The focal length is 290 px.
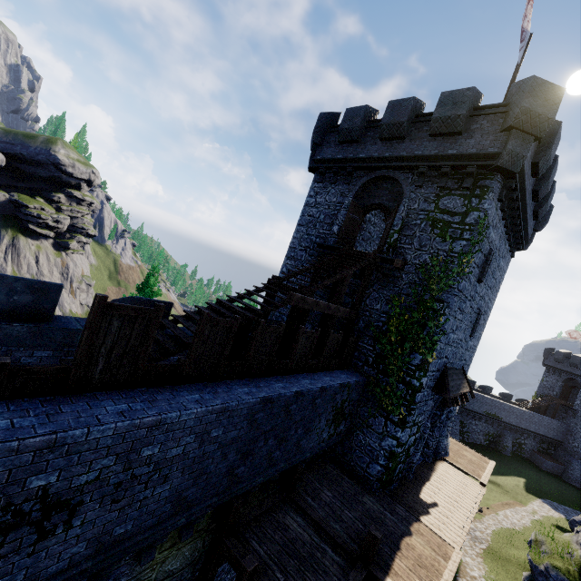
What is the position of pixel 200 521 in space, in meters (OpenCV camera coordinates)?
(-2.18, 5.57, 7.00)

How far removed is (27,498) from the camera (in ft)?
12.5

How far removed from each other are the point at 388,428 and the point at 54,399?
11.7 metres

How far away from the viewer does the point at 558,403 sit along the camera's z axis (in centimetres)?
4325

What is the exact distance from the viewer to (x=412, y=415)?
12070 millimetres

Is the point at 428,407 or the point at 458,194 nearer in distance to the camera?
the point at 458,194

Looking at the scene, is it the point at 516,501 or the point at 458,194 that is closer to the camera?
the point at 458,194

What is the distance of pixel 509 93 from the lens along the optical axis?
38.2ft

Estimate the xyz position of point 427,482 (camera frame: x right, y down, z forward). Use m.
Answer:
(6.73, 9.46, 14.31)

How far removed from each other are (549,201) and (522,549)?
23.6 meters

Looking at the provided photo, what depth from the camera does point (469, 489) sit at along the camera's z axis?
15125 millimetres

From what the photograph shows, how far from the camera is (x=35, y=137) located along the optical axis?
6556 cm

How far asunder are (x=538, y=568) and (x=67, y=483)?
77.6ft

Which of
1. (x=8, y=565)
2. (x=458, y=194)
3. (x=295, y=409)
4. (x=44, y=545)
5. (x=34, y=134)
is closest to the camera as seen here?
(x=8, y=565)

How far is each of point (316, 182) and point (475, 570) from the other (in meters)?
25.4

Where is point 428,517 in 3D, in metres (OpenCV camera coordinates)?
(5.55, 9.12, 11.65)

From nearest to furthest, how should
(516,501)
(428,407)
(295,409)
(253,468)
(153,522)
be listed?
1. (153,522)
2. (253,468)
3. (295,409)
4. (428,407)
5. (516,501)

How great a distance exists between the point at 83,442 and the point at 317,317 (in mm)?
12314

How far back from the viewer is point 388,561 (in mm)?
8734

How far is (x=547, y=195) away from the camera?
52.1 ft

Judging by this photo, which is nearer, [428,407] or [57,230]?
[428,407]

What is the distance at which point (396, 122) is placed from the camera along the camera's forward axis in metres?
13.9

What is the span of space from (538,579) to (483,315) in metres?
14.1
